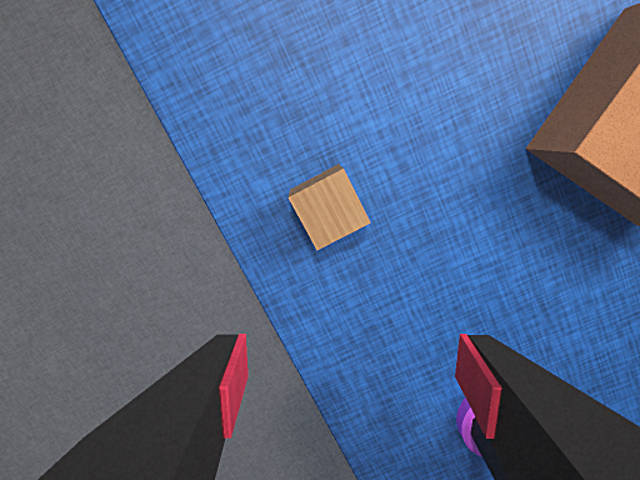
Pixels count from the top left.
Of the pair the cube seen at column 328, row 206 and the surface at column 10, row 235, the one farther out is the surface at column 10, row 235.
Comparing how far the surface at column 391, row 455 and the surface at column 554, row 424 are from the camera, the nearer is the surface at column 554, row 424.
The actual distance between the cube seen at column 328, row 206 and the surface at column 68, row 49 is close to 112.2 cm.
